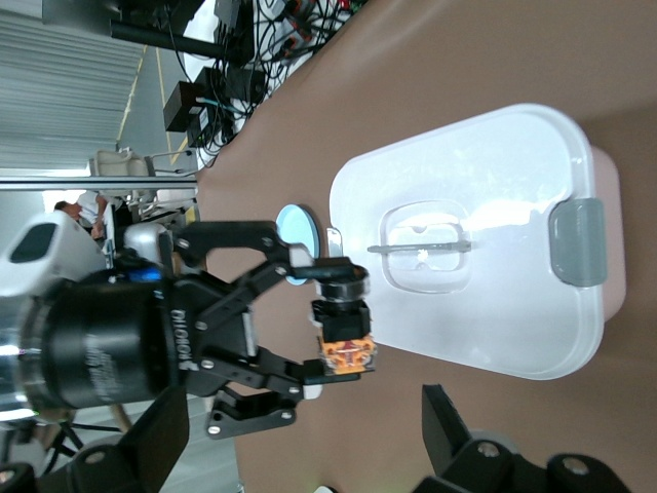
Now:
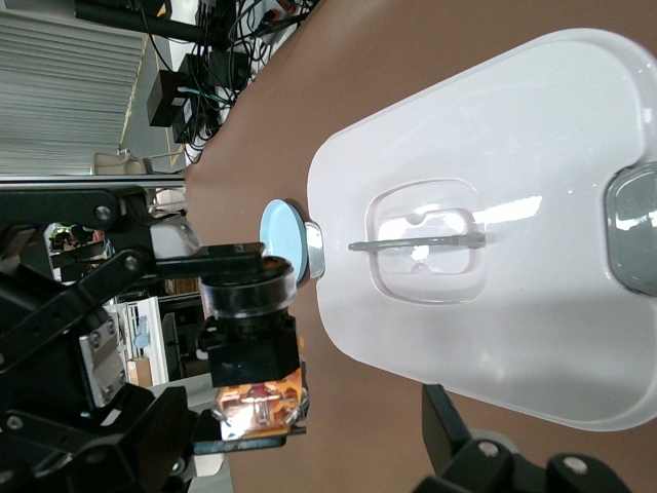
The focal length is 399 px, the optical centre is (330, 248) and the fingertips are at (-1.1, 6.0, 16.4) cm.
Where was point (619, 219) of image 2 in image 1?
[558, 235]
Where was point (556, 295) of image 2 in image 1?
[518, 286]
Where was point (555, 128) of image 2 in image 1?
[519, 171]
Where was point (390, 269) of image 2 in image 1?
[398, 267]
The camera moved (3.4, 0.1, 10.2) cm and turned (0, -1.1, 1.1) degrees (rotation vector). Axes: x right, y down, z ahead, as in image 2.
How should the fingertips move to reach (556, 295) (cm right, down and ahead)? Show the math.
Match in image 1: (518, 286)
Lens distortion: small
Without the rotation = (518, 286) rotated by (0, 1.1, -1.1) degrees = (528, 283)
Shift in x = 528 - 556 = -28 px
Pixels from centre = 528 - 330 = 198 px
Depth = (focal length · move right - pixels from centre · move ahead) / shift = (399 · 3.4 - 198 · 10.2) / (-28) = (1356.6 - 2019.6) / (-28) = -663 / (-28) = 23.7 cm
Right of the camera = (x - centre x) · depth / focal length = (556 - 330) · 23.7 / 399 = 13.4 cm
Down from the camera = (y - centre y) · depth / focal length = (295 - 248) · 23.7 / 399 = 2.8 cm
From the fingertips = (right, down, depth) - fingertips = (13.4, 2.8, 23.7) - (-1.1, 6.0, 16.4) = (14.5, -3.2, 7.3) cm
Between the fingers? no
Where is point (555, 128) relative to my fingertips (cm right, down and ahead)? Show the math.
Match in image 1: (519, 171)
Lens distortion: small
Without the rotation = (519, 171) rotated by (0, 1.1, -1.1) degrees = (527, 167)
Shift in y = 167 - 128 = 39 px
Pixels from centre = 167 - 248 = -81 px
Depth = (focal length · move down - pixels from centre · move ahead) / shift = (399 · 0.1 - (-81) · 10.2) / 39 = (39.9 - (-826.2)) / 39 = 866.1 / 39 = 22.2 cm
Right of the camera ≈ 12.7 cm
Down from the camera ≈ -6.7 cm
From the fingertips = (right, down, depth) - fingertips = (12.7, -6.7, 22.2) - (-1.1, 6.0, 16.4) = (13.8, -12.7, 5.8) cm
Between the fingers? no
